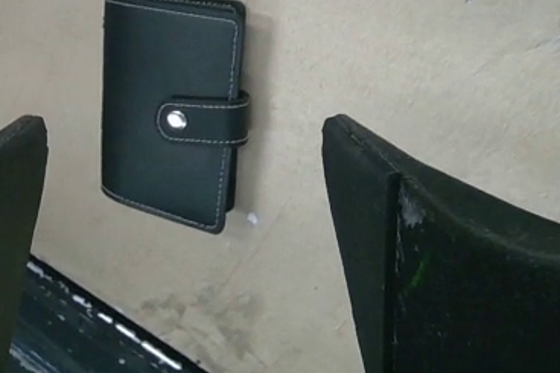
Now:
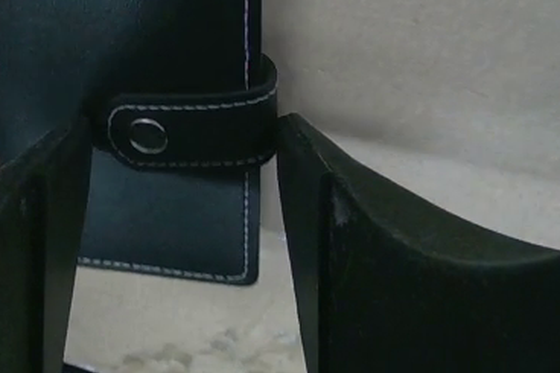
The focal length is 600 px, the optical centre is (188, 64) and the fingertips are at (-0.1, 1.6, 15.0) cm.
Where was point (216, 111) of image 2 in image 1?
[212, 109]
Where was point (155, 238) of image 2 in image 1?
[171, 188]
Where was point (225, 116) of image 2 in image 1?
[217, 113]
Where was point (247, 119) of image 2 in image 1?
[228, 117]
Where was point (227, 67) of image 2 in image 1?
[222, 89]
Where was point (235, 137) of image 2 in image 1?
[221, 126]
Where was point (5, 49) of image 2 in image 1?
[117, 64]
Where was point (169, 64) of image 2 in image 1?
[192, 83]
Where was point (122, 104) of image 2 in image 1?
[168, 102]
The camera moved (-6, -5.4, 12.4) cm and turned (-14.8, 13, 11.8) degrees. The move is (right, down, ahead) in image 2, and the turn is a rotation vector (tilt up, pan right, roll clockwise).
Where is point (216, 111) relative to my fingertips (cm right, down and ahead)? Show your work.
In image 1: (212, 109)
Lens distortion: small
Corrected for the turn = (212, 109) rotated by (14.8, -13, -11.8) degrees = (67, -39)
Disparity in y = -39 - 111 = -150 px
Pixels from centre = -39 - 64 = -103 px
Depth = (focal length * move down - pixels from centre * move ahead) / disparity = (600 * (-5.4) - (-103) * 12.4) / (-150) = (-3240 - (-1277.2)) / (-150) = -1962.8 / (-150) = 13.1 cm
Right of the camera = (x - centre x) * depth / focal length = (216 - 188) * 13.1 / 600 = 0.6 cm
Down from the camera = (y - centre y) * depth / focal length = (111 - 64) * 13.1 / 600 = 1.0 cm
From the fingertips = (right, down, depth) - fingertips = (0.6, 1.0, 13.1) - (-0.1, 1.6, 15.0) = (0.7, -0.6, -1.9) cm
Is that point where the fingertips would close? maybe
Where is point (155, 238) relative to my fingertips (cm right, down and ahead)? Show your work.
In image 1: (171, 188)
Lens distortion: small
Corrected for the turn = (171, 188) rotated by (14.8, -13, -11.8) degrees = (44, 48)
Disparity in y = 48 - 238 = -190 px
Pixels from centre = 48 - 64 = -16 px
Depth = (focal length * move down - pixels from centre * move ahead) / disparity = (600 * (-5.4) - (-16) * 12.4) / (-190) = (-3240 - (-198.4)) / (-190) = -3041.6 / (-190) = 16.0 cm
Right of the camera = (x - centre x) * depth / focal length = (155 - 188) * 16.0 / 600 = -0.9 cm
Down from the camera = (y - centre y) * depth / focal length = (238 - 64) * 16.0 / 600 = 4.6 cm
From the fingertips = (right, down, depth) - fingertips = (-0.9, 4.6, 16.0) - (-0.1, 1.6, 15.0) = (-0.8, 3.0, 1.0) cm
Is that point where the fingertips would close? no
